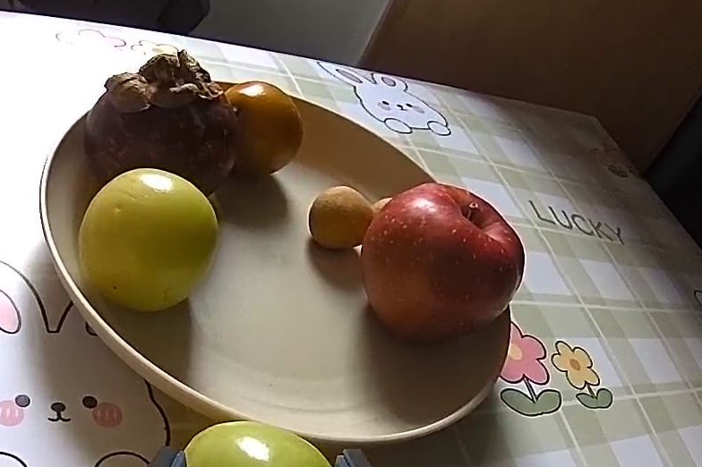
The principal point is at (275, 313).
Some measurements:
Question: x, y, z in centimeters of the mangosteen relative to the camera (x right, y up, z backward)?
Answer: (-3.4, 6.2, -23.4)

Question: Using the camera axes x right, y up, z backward, what are the x, y, z coordinates of the red apple in centimeters?
Answer: (6.6, 1.7, -23.0)

